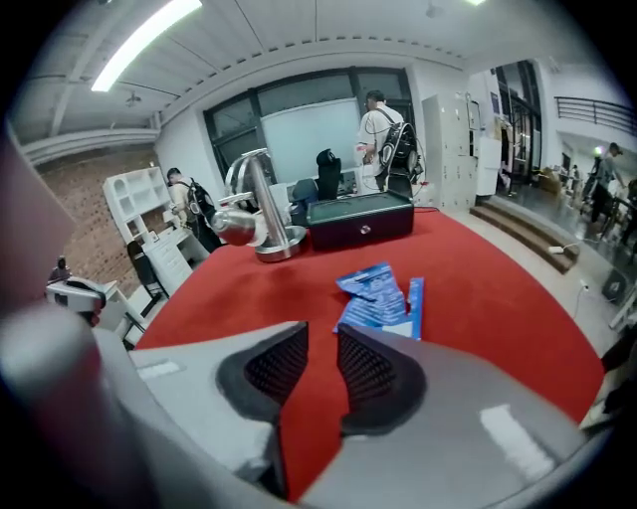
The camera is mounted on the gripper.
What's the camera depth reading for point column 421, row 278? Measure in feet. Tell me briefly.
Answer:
Somewhere near 0.7 feet.
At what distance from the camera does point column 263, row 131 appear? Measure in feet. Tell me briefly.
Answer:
Looks like 6.6 feet.
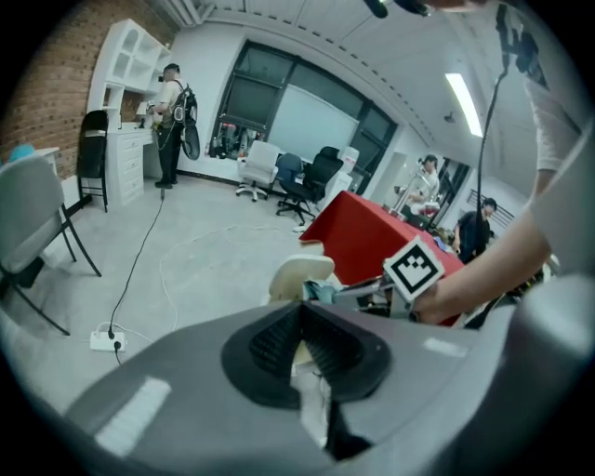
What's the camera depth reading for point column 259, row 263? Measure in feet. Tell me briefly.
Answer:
Somewhere near 3.6 feet.
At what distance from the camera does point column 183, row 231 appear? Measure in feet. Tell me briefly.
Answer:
Looks like 3.4 feet.
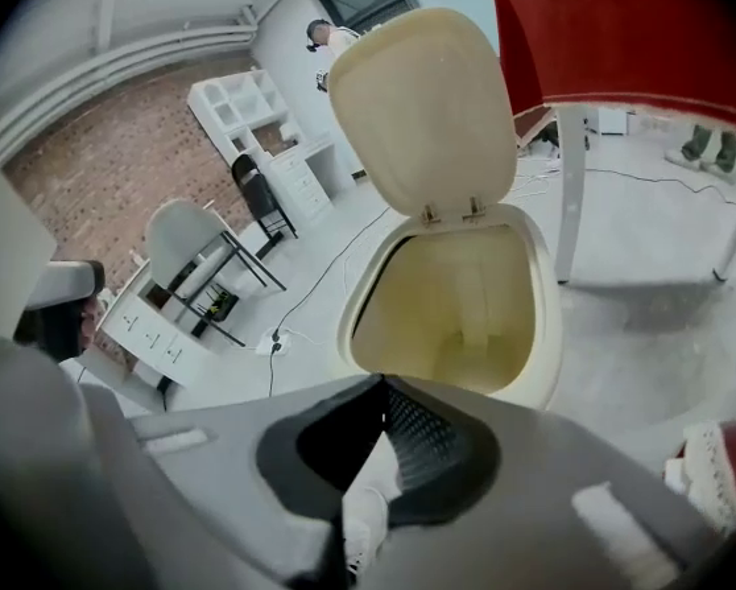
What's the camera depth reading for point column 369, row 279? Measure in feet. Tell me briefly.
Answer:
Somewhere near 0.8 feet.
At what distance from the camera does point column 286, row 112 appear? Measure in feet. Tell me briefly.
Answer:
Looks like 5.9 feet.
